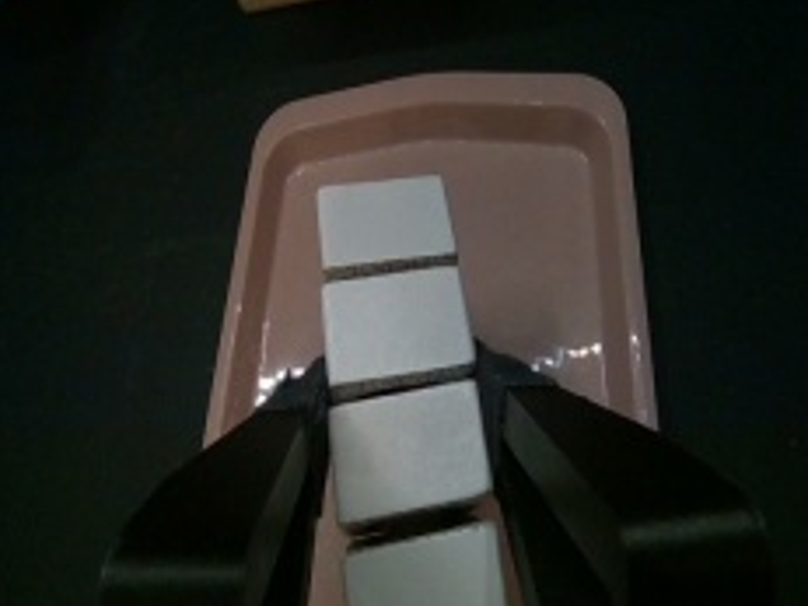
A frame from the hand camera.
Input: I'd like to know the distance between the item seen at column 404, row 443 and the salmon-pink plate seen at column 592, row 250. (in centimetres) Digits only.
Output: 11.3
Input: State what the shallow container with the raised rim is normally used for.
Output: It is normally used for holding or carrying items.
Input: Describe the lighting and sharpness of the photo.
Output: Dim and slightly blurry.
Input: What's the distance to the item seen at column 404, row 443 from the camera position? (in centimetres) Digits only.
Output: 12.2
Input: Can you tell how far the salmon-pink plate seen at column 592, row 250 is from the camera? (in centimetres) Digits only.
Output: 19.9
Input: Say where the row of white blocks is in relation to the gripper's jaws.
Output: The row of white blocks is between the two dark gripper jaws.
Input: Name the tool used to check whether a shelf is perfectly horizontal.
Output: A spirit level.
